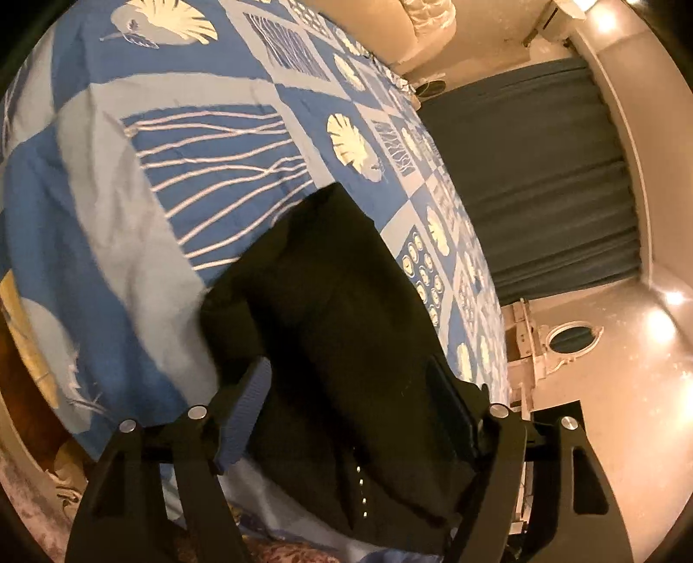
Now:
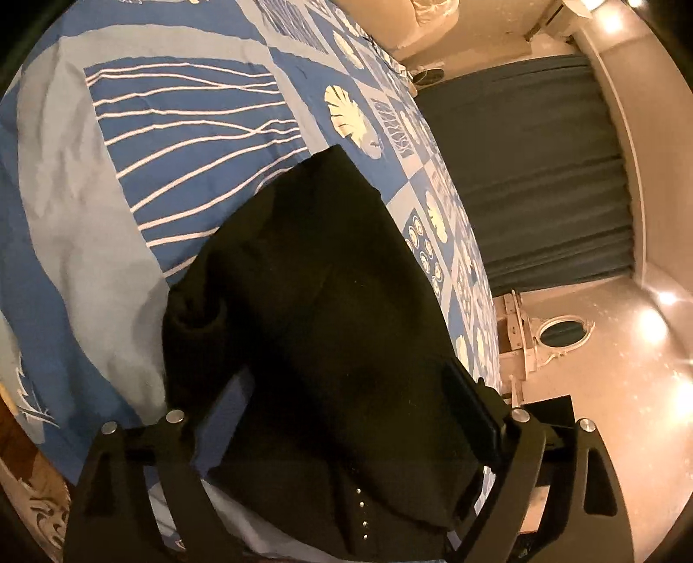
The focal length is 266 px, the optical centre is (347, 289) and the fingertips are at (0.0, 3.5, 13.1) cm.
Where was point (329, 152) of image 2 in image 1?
[331, 191]
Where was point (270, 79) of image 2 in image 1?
[278, 118]
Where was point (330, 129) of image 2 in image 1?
[333, 159]
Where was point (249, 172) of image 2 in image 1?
[265, 207]
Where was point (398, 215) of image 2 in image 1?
[397, 233]
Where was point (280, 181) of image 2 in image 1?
[291, 215]
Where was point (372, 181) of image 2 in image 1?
[369, 210]
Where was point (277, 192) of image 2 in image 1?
[290, 226]
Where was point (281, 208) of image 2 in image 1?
[294, 238]
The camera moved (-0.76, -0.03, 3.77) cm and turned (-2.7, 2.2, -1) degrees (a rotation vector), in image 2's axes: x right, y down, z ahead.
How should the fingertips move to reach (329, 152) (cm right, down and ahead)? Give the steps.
Same point in image 1: (331, 191)
Lens distortion: too large to triangulate
Estimated depth ~ 17.3 cm
Right of the camera ~ -1.3 cm
Down from the camera ~ -9.9 cm
From the fingertips = (right, down, depth) - fingertips = (-1.3, -9.9, 17.3) - (0.0, 3.5, 13.1) = (-1.3, -13.4, 4.2) cm
If I closed now, would that point be between the fingertips? no
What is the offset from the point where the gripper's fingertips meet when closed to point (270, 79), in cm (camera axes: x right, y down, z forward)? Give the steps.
Same point in image 1: (278, 118)
Lens distortion: too large to triangulate
Estimated depth ~ 16.9 cm
Right of the camera ~ -6.6 cm
Down from the camera ~ -18.2 cm
From the fingertips = (right, down, depth) - fingertips = (-6.6, -18.2, 16.9) - (0.0, 3.5, 13.1) = (-6.6, -21.7, 3.8) cm
If I closed now, would that point be between the fingertips? no
